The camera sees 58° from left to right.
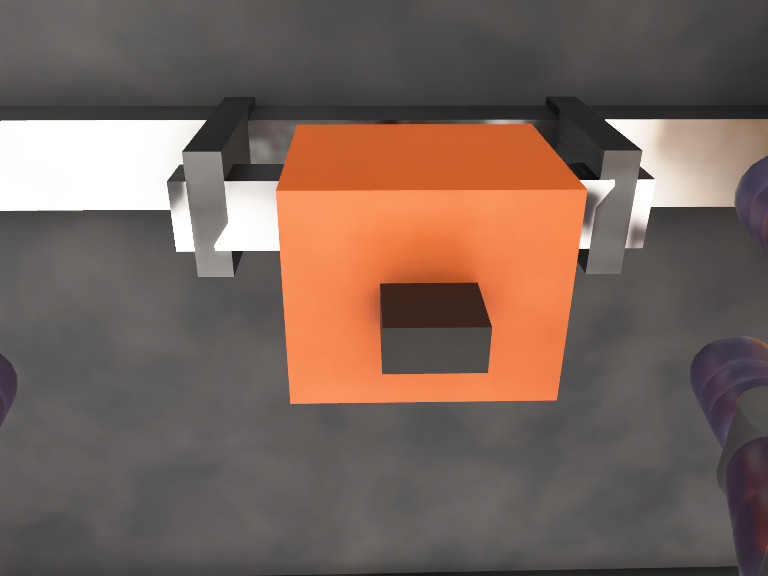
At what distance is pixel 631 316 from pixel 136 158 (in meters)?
0.20

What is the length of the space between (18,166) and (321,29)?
10.8 centimetres

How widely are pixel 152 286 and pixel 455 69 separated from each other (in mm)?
139

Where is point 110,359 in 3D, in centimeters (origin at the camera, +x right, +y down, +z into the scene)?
(-11.1, 2.9, 28.5)

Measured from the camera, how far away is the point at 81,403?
295 millimetres

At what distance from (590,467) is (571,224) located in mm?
211

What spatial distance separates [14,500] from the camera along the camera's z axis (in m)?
0.32

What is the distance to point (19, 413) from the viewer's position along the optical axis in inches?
11.66

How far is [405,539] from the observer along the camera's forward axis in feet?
1.10

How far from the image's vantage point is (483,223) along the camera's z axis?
138 mm

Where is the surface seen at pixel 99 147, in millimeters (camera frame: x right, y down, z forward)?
(-91, -45, 225)

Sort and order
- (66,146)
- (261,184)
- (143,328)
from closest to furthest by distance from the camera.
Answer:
(261,184) < (66,146) < (143,328)

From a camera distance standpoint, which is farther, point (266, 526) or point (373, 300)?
point (266, 526)

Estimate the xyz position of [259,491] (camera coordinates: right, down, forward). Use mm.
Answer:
(-57, 93, 320)

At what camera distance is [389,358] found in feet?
0.43

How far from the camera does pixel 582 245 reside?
196 mm

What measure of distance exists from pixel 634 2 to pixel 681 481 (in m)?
0.21

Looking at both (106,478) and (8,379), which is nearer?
(8,379)

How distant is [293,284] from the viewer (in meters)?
0.14

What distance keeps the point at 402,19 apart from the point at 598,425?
0.623ft

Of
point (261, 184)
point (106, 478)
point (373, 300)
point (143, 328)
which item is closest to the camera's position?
point (373, 300)

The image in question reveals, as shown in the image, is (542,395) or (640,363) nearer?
(542,395)

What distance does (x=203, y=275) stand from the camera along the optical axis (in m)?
0.20
